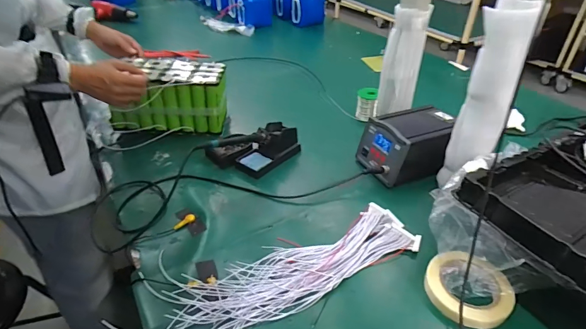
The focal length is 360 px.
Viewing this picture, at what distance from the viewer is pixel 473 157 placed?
63.6 centimetres

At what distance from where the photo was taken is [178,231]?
627 millimetres

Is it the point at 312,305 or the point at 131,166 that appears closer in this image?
the point at 312,305

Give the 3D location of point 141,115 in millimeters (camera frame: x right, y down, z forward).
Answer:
(-370, -121, 877)

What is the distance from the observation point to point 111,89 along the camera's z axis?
2.477 feet

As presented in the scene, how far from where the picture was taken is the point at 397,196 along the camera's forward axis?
709mm

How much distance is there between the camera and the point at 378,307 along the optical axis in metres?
0.512

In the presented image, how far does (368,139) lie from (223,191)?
12.74 inches

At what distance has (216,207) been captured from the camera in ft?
2.268

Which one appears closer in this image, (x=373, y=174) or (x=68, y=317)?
(x=373, y=174)

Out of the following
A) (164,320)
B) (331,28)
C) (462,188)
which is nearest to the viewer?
(164,320)

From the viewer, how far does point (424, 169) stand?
2.317 feet

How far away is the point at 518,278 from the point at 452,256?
9.0 cm

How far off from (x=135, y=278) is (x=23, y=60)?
46.6 centimetres

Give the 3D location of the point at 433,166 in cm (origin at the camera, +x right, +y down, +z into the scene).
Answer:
(27.5, 0.3, 70.4)

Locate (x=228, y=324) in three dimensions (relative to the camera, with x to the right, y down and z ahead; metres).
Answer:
(-0.088, 0.216, 0.483)

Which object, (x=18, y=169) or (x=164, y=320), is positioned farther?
(x=18, y=169)

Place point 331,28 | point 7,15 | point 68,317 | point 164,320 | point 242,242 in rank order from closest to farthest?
point 164,320 < point 242,242 < point 7,15 < point 68,317 < point 331,28

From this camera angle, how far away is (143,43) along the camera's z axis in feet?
6.790

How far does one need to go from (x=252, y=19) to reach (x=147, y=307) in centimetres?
137.2

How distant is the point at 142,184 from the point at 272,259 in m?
0.330

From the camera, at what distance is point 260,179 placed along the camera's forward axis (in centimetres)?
75.8

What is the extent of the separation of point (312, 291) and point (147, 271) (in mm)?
254
